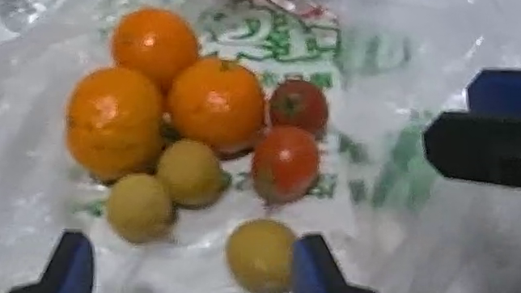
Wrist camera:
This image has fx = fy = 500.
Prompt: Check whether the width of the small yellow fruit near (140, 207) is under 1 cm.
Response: no

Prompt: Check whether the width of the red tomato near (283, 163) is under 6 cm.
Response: yes

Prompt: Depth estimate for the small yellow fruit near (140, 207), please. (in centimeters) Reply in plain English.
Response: From the viewpoint of this photo, the small yellow fruit near (140, 207) is 17 cm away.

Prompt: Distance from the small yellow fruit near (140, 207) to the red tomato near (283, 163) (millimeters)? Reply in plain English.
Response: The 3D distance between the red tomato near (283, 163) and the small yellow fruit near (140, 207) comes to 54 mm.

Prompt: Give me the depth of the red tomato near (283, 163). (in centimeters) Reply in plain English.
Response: The red tomato near (283, 163) sits 18 cm from the camera.

